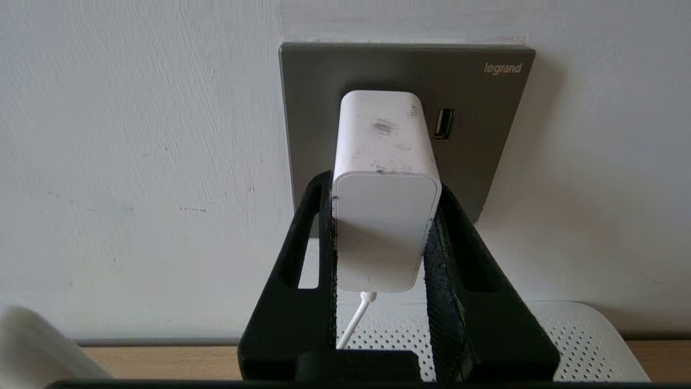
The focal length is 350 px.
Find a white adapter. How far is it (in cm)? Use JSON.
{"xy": [385, 178], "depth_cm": 9.1}
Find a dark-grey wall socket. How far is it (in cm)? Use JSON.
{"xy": [486, 119], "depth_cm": 13.0}
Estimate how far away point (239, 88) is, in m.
0.132
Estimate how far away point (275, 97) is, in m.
0.134
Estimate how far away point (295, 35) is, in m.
0.120
